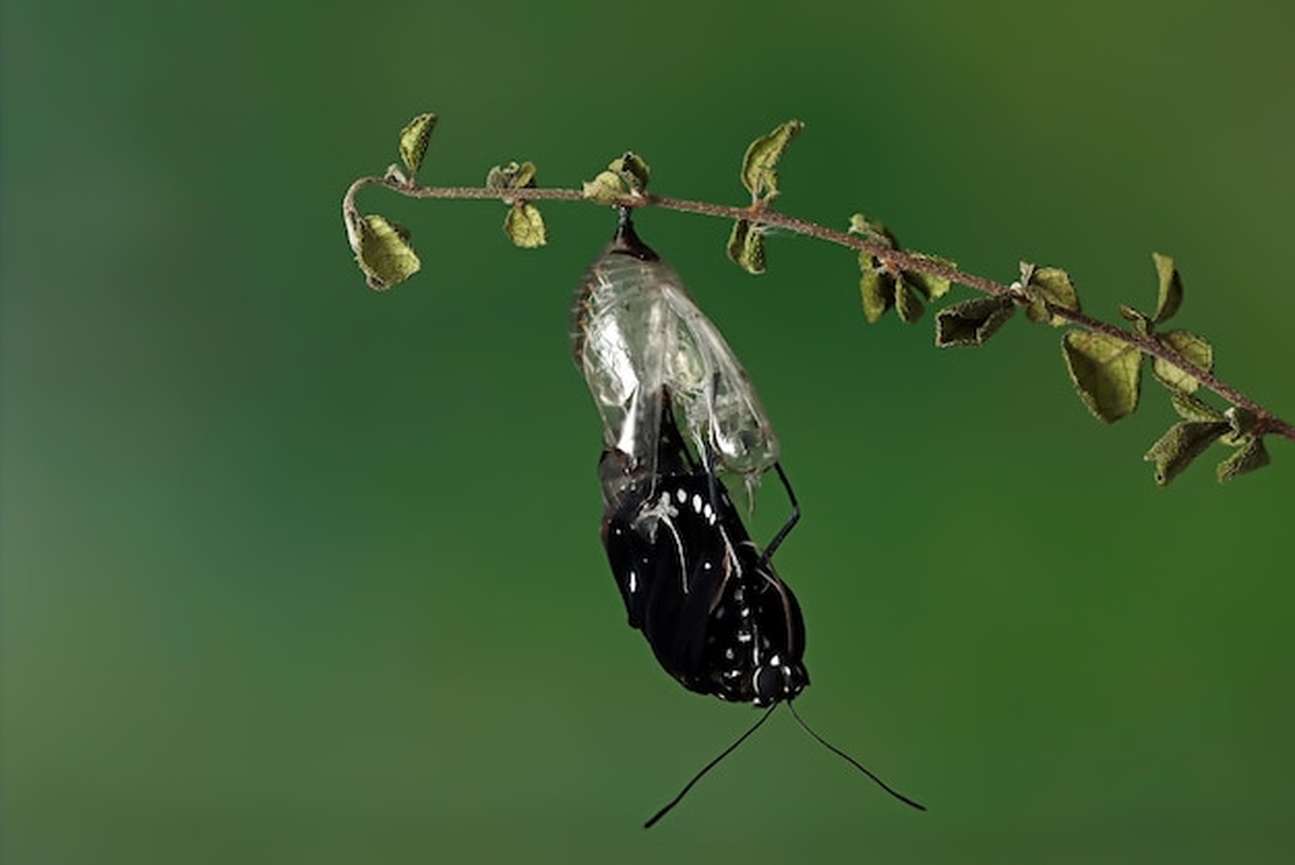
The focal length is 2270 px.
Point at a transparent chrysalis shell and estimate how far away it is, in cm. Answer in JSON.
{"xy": [663, 363], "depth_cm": 16.6}
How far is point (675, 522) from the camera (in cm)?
16.3
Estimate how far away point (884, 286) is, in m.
0.150
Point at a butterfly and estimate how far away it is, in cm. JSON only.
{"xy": [706, 586], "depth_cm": 16.0}
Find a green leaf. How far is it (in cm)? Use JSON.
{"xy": [1103, 373], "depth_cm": 14.4}
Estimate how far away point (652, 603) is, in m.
0.162
